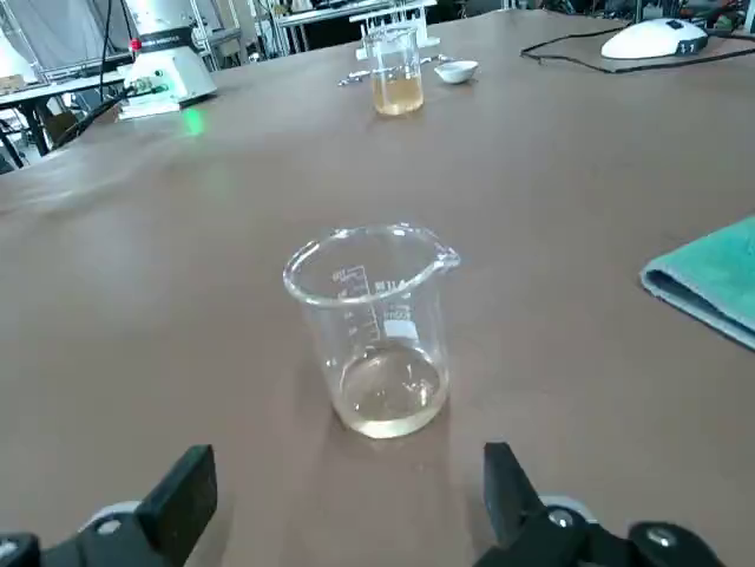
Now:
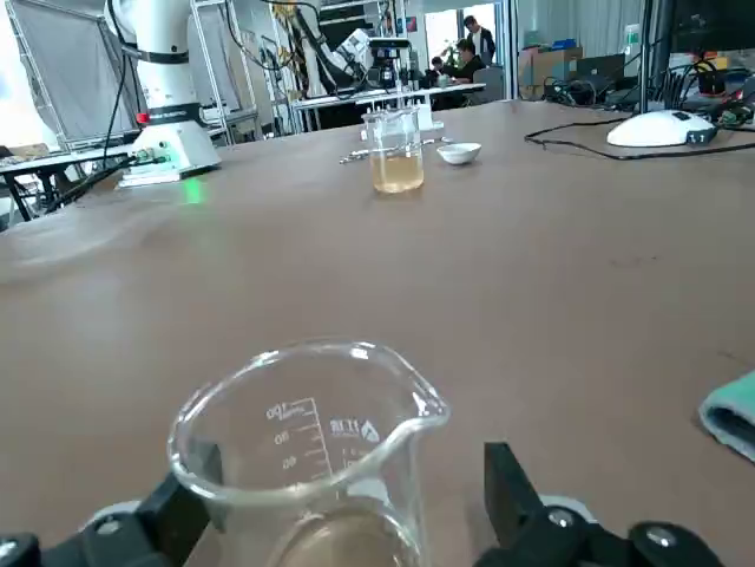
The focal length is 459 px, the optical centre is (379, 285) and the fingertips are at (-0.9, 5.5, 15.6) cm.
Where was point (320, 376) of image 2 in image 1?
[371, 249]
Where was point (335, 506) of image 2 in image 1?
[380, 343]
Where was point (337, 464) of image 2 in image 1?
[380, 315]
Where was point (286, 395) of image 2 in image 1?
[346, 262]
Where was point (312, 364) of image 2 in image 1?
[367, 240]
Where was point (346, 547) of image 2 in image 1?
[389, 370]
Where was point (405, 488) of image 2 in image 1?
[430, 314]
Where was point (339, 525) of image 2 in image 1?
[383, 357]
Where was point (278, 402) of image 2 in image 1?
[340, 268]
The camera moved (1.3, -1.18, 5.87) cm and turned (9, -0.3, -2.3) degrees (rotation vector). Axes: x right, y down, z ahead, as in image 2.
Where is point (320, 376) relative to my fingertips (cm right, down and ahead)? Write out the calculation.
In image 1: (371, 249)
Lens distortion: small
With the camera's turn undone = (371, 249) rotated by (-9, 0.3, 2.3) degrees = (373, 321)
Disparity in y = 321 − 376 = -55 px
Pixels from centre = 321 − 285 = 36 px
Depth = (focal length × move down − pixels from centre × move ahead) / disparity = (459 × (-1.18) − 36 × 5.87) / (-55) = (-541.62 − 211.32) / (-55) = -752.94 / (-55) = 13.7 cm
Right of the camera = (x − centre x) × depth / focal length = (320 − 379) × 13.7 / 459 = -1.8 cm
Down from the camera = (y − centre y) × depth / focal length = (376 − 285) × 13.7 / 459 = 2.7 cm
Offset = (right, down, depth) − fingertips = (-1.8, 2.7, 13.7) − (-0.9, 5.5, 15.6) = (-0.9, -2.8, -1.9) cm
Would the fingertips close on that exact spot? no
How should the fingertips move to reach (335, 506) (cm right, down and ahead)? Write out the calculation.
In image 1: (380, 343)
Lens distortion: small
With the camera's turn undone = (380, 343) rotated by (-9, 0.3, 2.3) degrees = (379, 418)
Disparity in y = 418 − 506 = -88 px
Pixels from centre = 418 − 285 = 133 px
Depth = (focal length × move down − pixels from centre × move ahead) / disparity = (459 × (-1.18) − 133 × 5.87) / (-88) = (-541.62 − 780.71) / (-88) = -1322.33 / (-88) = 15.0 cm
Right of the camera = (x − centre x) × depth / focal length = (335 − 379) × 15.0 / 459 = -1.4 cm
Down from the camera = (y − centre y) × depth / focal length = (506 − 285) × 15.0 / 459 = 7.2 cm
Offset = (right, down, depth) − fingertips = (-1.4, 7.2, 15.0) − (-0.9, 5.5, 15.6) = (-0.5, 1.7, -0.6) cm
Would the fingertips close on that exact spot? maybe
